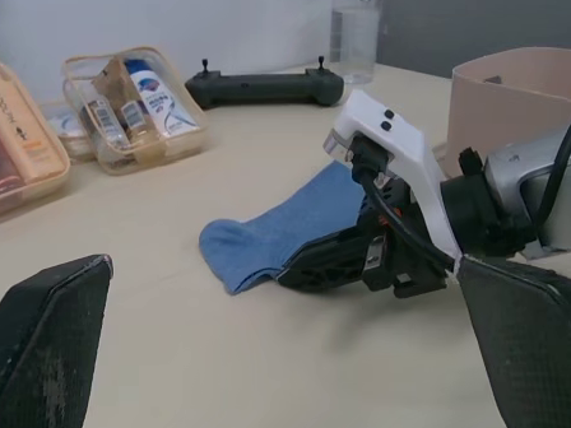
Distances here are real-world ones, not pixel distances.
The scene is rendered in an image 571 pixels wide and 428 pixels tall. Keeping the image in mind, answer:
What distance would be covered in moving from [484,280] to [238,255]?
275 mm

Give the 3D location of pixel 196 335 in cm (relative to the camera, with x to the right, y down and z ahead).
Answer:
(-5.3, 7.2, 29.4)

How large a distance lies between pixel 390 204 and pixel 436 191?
0.089 ft

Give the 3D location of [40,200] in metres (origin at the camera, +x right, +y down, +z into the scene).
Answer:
(-0.228, -0.012, 0.450)

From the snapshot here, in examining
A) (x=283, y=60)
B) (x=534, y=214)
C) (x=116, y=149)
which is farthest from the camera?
(x=283, y=60)

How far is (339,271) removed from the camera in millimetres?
313

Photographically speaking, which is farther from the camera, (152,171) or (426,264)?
(152,171)

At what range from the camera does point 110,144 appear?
487mm

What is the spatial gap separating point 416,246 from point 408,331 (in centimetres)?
6.6

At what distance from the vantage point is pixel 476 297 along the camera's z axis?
9.9 cm

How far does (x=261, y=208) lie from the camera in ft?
1.435

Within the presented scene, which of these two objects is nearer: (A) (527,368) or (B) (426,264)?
(A) (527,368)

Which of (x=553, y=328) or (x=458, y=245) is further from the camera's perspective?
(x=458, y=245)

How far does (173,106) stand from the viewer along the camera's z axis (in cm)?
53.7

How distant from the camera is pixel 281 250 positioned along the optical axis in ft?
1.192

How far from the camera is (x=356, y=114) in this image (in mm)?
250

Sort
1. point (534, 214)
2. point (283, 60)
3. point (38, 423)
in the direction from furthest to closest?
point (283, 60), point (534, 214), point (38, 423)

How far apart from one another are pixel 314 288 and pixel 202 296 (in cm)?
7.3

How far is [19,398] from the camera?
0.059 m

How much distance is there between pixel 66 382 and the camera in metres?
0.073

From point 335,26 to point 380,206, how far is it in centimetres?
58.5

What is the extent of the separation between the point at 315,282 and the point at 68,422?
0.831 feet

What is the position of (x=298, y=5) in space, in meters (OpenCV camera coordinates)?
(0.020, -0.348, 0.852)
